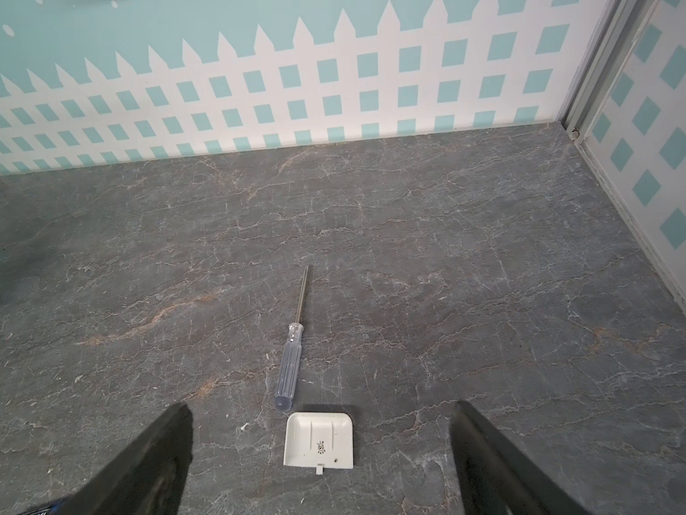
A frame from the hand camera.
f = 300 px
| the white cover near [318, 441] distance from viewpoint (inches) | 9 |
| wrist-cam vertical offset from the gripper's centerline to the white cover (inches) | down: 6 |
